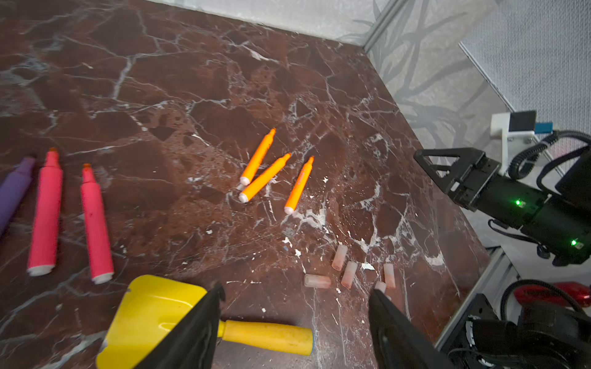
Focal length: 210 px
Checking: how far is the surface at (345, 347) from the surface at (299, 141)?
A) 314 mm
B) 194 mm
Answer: A
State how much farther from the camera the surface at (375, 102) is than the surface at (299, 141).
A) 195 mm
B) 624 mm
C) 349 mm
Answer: A
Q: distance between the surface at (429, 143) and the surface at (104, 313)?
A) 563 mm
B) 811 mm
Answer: B
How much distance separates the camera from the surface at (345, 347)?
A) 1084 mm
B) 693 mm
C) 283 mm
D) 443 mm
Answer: C
